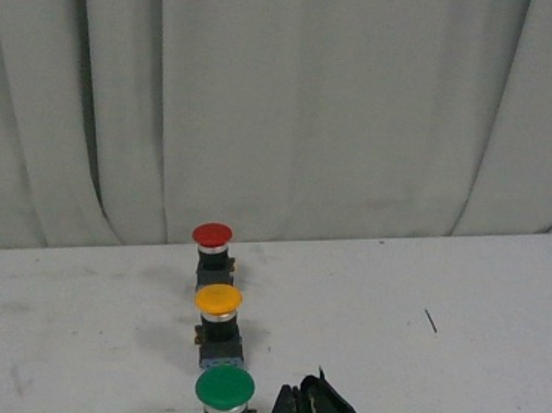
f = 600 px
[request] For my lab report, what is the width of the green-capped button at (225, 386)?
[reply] 3.6 cm
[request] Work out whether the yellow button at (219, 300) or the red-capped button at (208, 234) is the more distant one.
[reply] the red-capped button
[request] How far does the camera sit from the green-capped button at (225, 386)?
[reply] 38.2 cm
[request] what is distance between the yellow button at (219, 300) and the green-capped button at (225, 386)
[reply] 10.4 cm
